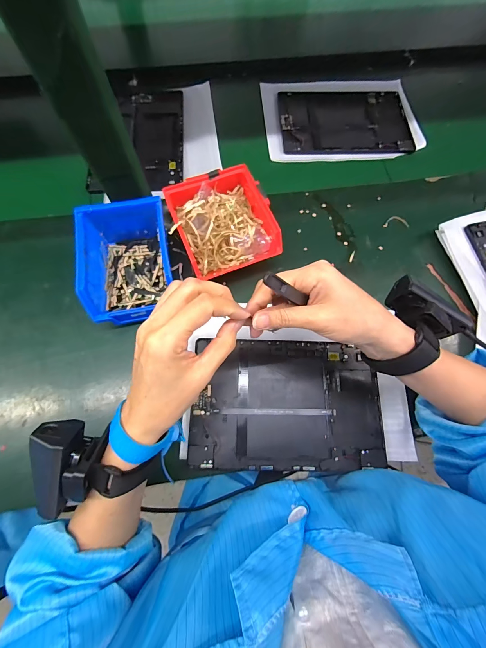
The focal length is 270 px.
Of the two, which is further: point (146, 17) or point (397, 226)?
point (146, 17)

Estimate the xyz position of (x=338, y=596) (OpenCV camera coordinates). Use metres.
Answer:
(0.066, 0.187, 0.187)

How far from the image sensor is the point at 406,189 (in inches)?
17.66

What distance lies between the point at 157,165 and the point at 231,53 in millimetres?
617

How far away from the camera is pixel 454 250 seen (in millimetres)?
394

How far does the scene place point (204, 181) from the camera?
0.367m

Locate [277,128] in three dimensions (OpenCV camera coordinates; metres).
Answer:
(0.063, -0.358, 0.498)

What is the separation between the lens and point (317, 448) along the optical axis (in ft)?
1.080

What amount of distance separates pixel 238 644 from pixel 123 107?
69.9 centimetres

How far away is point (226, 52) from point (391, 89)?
0.530 metres

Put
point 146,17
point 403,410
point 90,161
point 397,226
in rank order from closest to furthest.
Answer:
point 90,161, point 403,410, point 397,226, point 146,17

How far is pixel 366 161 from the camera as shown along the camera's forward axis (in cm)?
47.4

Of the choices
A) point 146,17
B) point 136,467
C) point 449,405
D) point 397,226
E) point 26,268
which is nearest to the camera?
point 136,467

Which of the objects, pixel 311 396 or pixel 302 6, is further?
pixel 302 6

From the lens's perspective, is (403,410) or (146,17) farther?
(146,17)

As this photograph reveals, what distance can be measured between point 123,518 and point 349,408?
271 mm

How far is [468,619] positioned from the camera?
0.490ft

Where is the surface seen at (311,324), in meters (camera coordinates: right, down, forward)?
(0.056, 0.000, 0.223)

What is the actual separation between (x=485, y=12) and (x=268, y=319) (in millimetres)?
1557

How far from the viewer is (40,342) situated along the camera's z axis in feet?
1.174

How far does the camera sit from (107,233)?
37.4 centimetres

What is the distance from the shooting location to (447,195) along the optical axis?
453 millimetres

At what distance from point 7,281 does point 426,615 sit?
0.534 metres
